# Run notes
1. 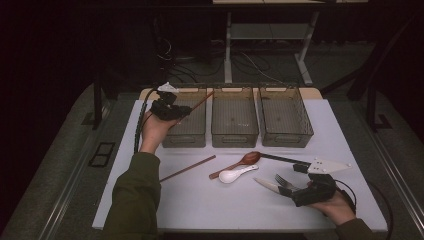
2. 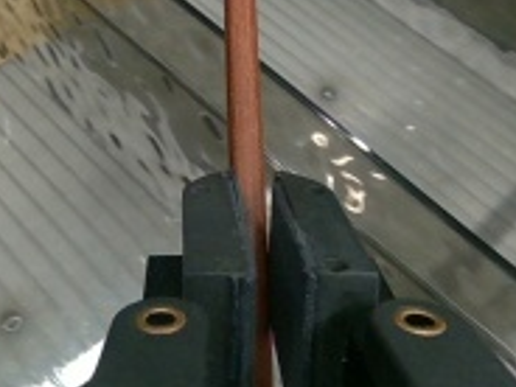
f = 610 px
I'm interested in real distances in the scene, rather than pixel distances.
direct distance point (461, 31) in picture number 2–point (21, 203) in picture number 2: 9.2 in
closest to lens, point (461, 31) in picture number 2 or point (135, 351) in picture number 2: Point (135, 351) in picture number 2
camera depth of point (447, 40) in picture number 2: 12.9 in
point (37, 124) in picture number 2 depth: 10.2 in
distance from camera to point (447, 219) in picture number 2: 6.9 in
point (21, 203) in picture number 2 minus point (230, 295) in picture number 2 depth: 6.3 in
